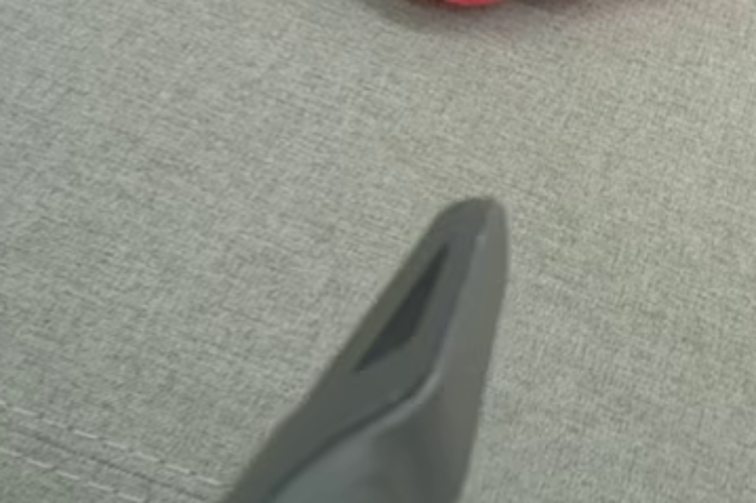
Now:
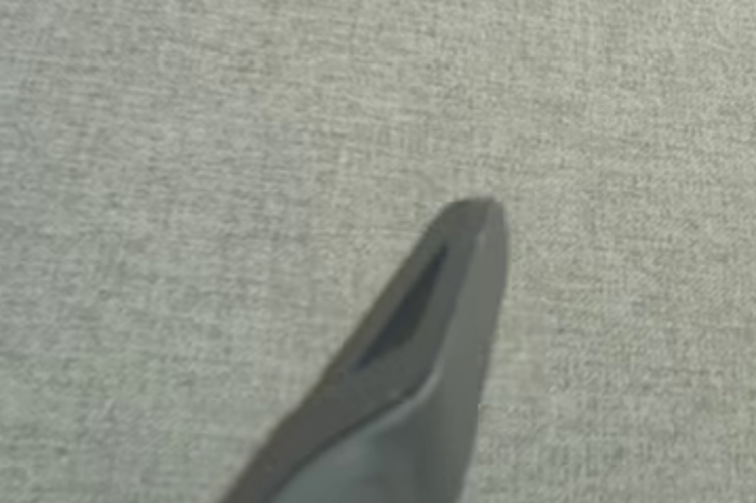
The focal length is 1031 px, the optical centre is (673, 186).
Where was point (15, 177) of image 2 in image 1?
[742, 155]
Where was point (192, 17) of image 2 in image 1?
out of view
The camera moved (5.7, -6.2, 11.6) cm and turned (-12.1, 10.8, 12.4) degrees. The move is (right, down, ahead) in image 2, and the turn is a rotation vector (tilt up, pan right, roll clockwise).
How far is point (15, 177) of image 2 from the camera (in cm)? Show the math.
Same point in image 1: (742, 155)
Lens distortion: too large to triangulate
Estimated depth ≈ 15.1 cm
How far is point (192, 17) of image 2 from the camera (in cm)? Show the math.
Same point in image 1: out of view, so can't triangulate
Estimated depth ≈ 17.3 cm
